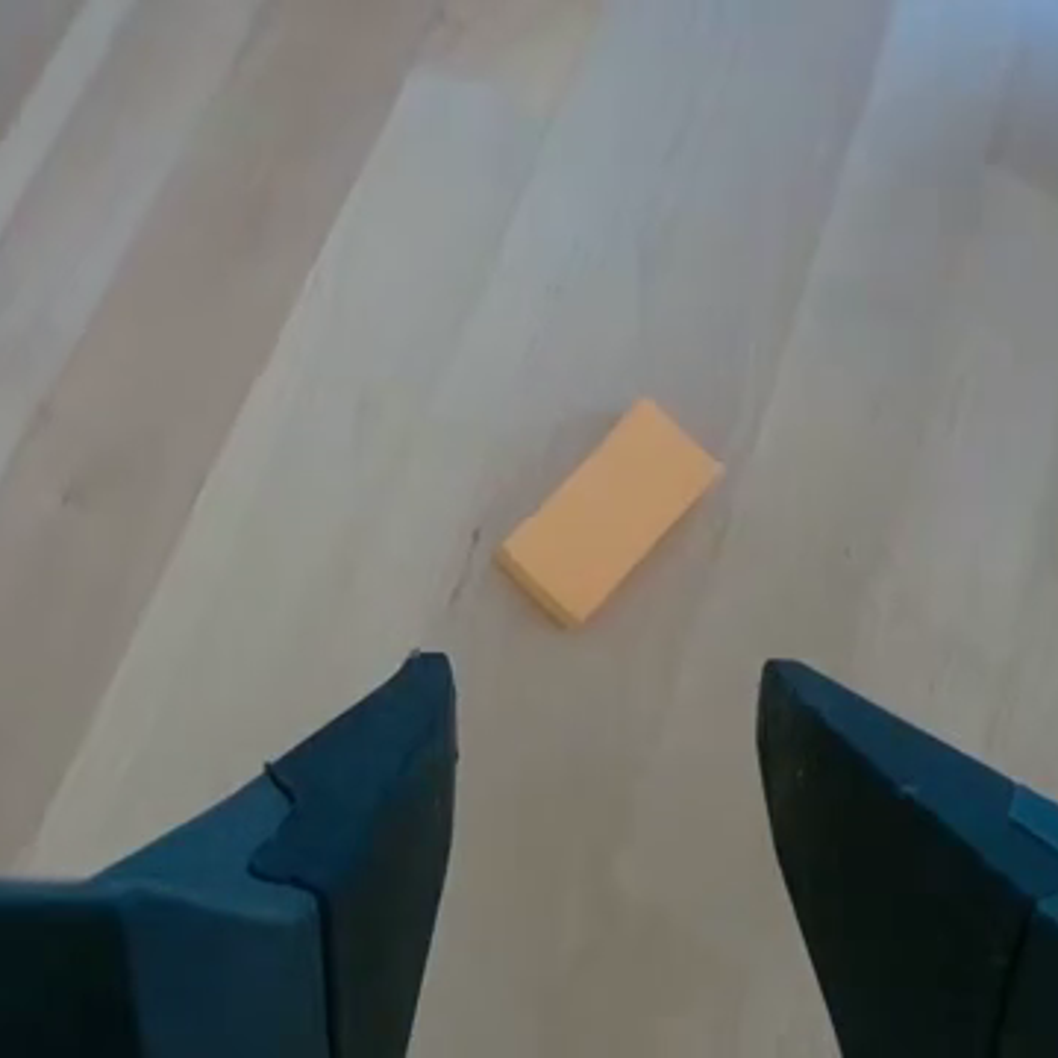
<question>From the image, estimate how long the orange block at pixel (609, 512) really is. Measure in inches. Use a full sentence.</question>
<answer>A ruler laid along the orange block at pixel (609, 512) would read about 2.6 in.</answer>
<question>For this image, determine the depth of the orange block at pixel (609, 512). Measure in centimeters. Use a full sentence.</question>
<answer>From where the picture was taken, the orange block at pixel (609, 512) is about 26.3 cm away.</answer>
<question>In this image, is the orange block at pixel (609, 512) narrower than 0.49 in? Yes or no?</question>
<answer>No</answer>
